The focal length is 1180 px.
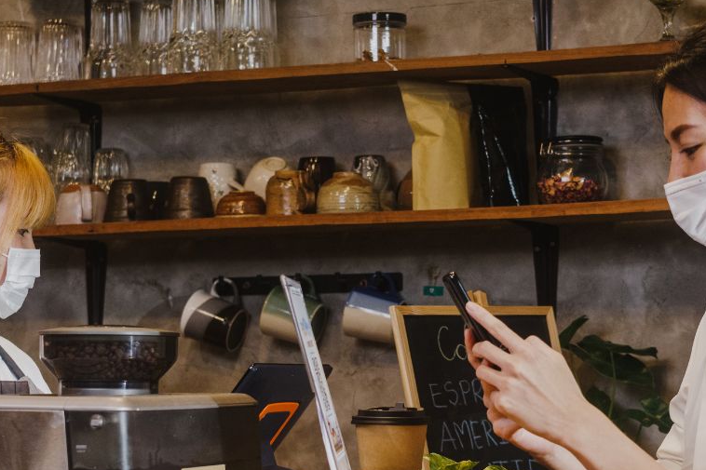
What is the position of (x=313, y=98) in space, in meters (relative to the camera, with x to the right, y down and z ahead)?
(-0.12, -0.43, 3.70)

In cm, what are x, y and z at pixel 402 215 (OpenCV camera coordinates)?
(14, -5, 322)

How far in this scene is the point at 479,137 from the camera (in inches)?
130

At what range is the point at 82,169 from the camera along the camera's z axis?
3.72m

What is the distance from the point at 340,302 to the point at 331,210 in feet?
1.25

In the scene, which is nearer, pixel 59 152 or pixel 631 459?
pixel 631 459

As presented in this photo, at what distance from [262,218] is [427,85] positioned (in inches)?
23.6

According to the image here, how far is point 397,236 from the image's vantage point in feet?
11.7

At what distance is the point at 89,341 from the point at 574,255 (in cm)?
214

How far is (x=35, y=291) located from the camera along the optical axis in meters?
3.94

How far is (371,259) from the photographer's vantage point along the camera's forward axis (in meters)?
3.60

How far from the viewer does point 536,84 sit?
3.40 meters

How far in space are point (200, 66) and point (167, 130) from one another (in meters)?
0.39

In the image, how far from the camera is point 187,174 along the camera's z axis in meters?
3.84

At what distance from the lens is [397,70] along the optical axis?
3.27 meters

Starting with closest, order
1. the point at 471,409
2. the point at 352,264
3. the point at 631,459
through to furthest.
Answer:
the point at 631,459 < the point at 471,409 < the point at 352,264

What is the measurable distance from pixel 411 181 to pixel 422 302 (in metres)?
0.39

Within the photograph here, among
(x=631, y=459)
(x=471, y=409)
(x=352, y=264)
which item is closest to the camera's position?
(x=631, y=459)

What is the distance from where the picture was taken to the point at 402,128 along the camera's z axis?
3.60 metres

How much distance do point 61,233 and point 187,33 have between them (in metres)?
0.70

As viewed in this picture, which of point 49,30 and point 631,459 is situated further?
point 49,30

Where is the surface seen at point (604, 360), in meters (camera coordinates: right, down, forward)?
(0.68, 0.34, 3.16)

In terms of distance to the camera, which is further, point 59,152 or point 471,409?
point 59,152
